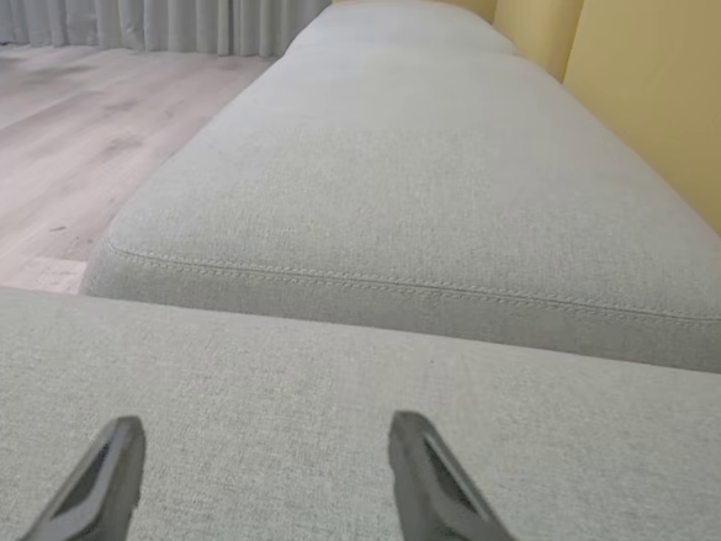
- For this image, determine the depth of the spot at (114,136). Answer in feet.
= 6.4
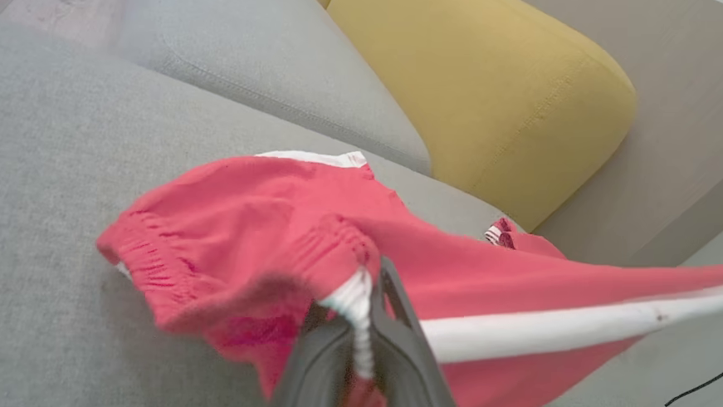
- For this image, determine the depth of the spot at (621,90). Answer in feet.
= 2.6
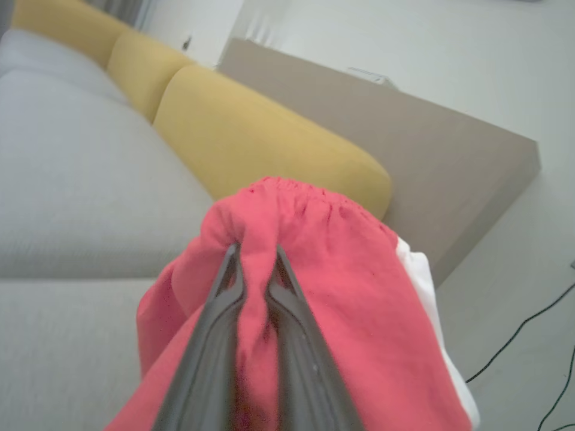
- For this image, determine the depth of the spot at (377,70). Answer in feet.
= 4.2
